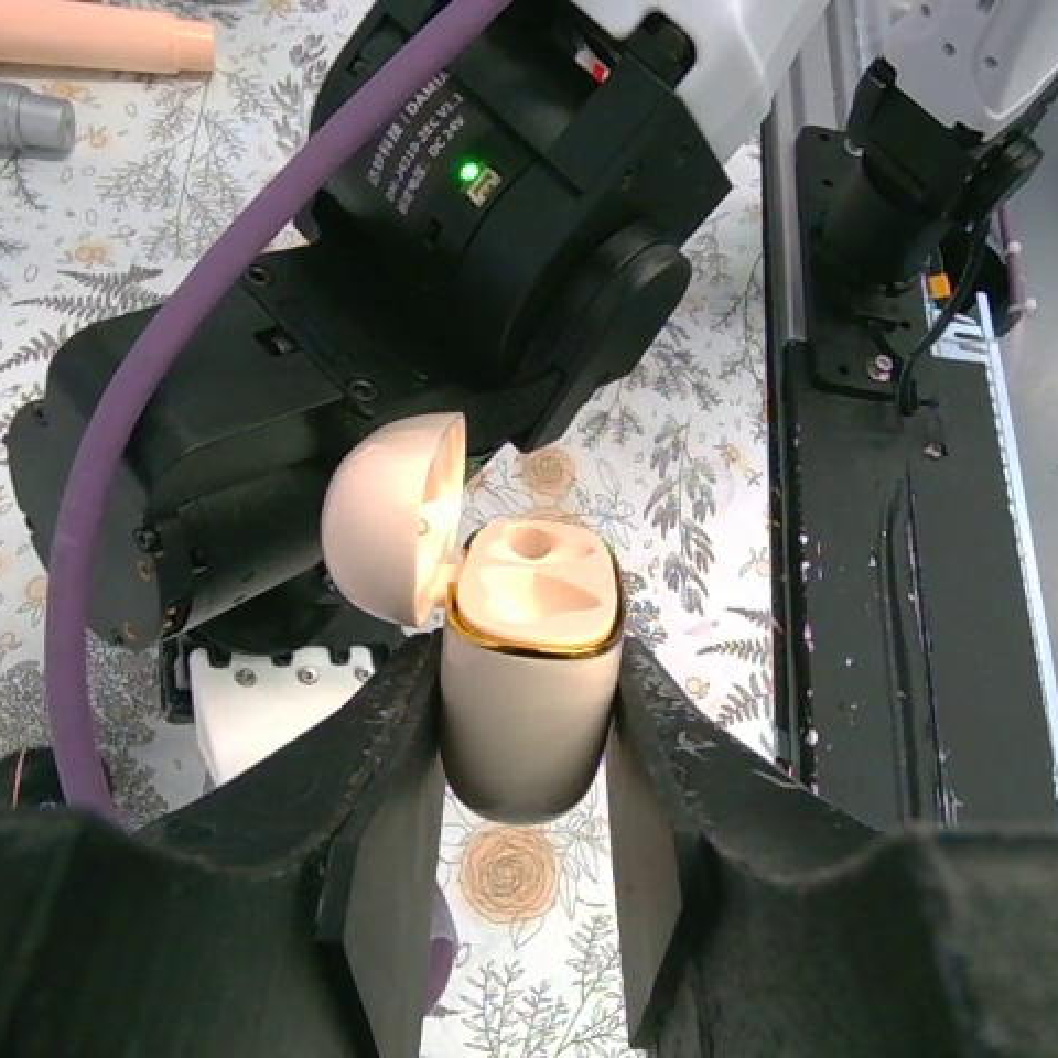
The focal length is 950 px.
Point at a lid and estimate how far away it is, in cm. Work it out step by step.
Location: (393, 494)
Opposite edges: (379, 618), (404, 419)
Apparent size = √((404 - 379)² + (618 - 419)²) = 201 px
True size ≈ 2.5 cm
Depth = focal length · true size / apparent size = 950 · 2.5 / 201 = 11.8 cm
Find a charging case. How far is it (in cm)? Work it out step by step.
Location: (523, 585)
Opposite edges: (390, 423), (594, 776)
Apparent size = √((594 - 390)² + (776 - 423)²) = 408 px
True size ≈ 5.2 cm
Depth = focal length · true size / apparent size = 950 · 5.2 / 408 = 12.1 cm
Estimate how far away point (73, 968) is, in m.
0.04
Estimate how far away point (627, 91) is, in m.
0.18
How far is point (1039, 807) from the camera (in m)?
0.43
